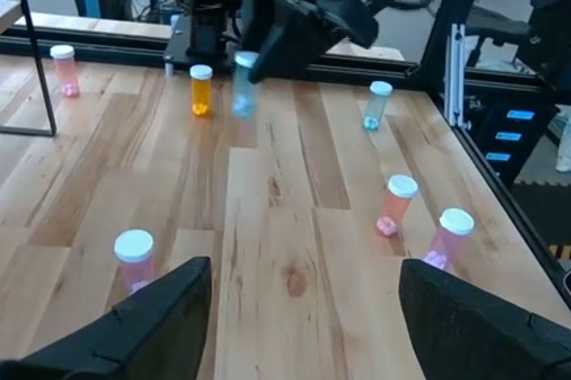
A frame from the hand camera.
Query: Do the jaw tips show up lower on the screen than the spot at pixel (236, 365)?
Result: No.
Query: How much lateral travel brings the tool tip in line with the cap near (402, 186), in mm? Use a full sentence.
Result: To be in line with the cap near (402, 186), the fingertips should slide 107 mm right.
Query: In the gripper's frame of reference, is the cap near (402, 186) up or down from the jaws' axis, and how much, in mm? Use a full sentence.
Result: The up/down move of the end effector in its own frame that lines it up with the cap near (402, 186) is 63 mm down.
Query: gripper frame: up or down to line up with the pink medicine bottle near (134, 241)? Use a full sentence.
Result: For pointing at the pink medicine bottle near (134, 241), the required vertical shift in the gripper's frame is down.
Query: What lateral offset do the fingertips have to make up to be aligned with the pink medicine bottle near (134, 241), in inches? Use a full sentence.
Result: The horizontal offset in the image from the tool tip to the pink medicine bottle near (134, 241) is 4.5 in left.
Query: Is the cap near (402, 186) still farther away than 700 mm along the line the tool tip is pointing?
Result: no
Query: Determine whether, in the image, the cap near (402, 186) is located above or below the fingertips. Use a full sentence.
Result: The cap near (402, 186) appears above the fingertips in the image.
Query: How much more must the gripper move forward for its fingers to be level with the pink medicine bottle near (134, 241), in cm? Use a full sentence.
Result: Ignoring sideways offset, the pink medicine bottle near (134, 241) is ahead of the fingertips along the tool axis by 18.4 cm.
